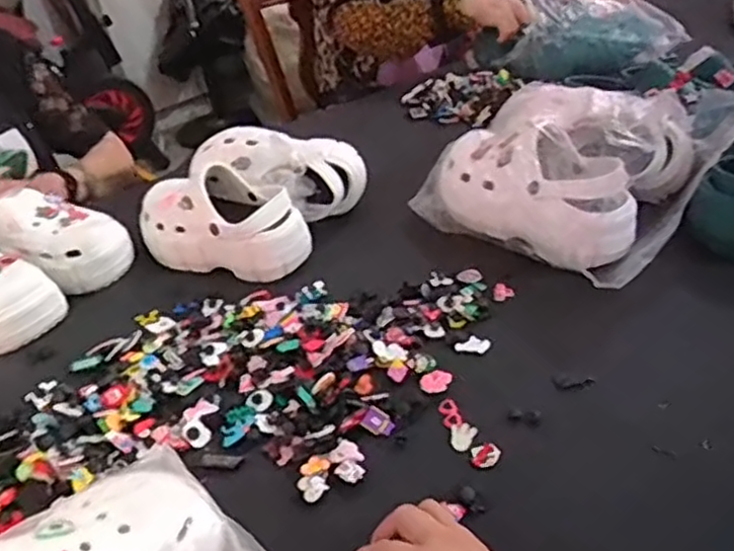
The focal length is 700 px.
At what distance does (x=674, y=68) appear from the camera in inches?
38.72

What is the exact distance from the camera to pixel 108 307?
85.3cm

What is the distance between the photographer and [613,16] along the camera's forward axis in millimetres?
1254

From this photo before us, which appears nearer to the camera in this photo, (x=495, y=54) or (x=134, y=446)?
(x=134, y=446)

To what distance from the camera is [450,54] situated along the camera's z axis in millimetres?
1598

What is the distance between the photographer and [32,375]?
76.6 cm

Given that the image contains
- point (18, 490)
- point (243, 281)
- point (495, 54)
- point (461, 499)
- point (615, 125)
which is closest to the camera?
point (461, 499)

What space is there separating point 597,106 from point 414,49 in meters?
0.629

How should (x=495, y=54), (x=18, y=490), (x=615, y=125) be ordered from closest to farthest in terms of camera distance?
1. (x=18, y=490)
2. (x=615, y=125)
3. (x=495, y=54)

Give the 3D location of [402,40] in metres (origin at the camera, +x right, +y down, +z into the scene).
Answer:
(0.067, -0.445, 1.318)

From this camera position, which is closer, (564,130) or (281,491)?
(281,491)

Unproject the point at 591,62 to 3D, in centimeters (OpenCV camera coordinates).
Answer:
(39.5, -37.4, 121.0)

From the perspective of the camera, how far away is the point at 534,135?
790mm

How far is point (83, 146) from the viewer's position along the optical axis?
122.0 cm

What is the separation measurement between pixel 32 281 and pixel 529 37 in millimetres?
885

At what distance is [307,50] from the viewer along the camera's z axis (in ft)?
5.685

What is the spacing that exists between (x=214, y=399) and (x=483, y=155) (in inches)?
16.54

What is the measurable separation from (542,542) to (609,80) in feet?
2.232

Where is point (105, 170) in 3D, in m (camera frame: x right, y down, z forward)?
(-0.434, -0.174, 1.184)

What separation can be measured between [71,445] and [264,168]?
402 mm

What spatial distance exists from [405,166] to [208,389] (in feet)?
2.314

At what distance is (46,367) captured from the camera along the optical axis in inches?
30.42

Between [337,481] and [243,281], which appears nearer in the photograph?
[337,481]
